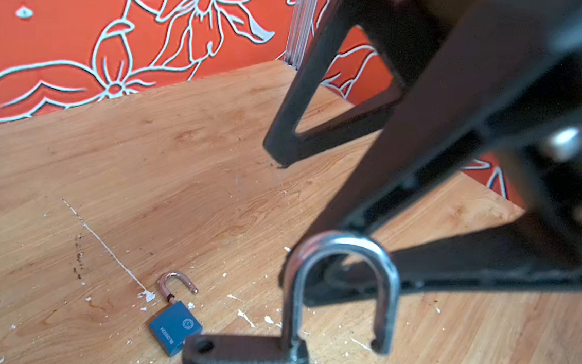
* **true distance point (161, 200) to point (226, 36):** 42.8 centimetres.
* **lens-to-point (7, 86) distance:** 46.7 centimetres.
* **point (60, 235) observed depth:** 35.8 centimetres.
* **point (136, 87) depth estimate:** 62.7 centimetres.
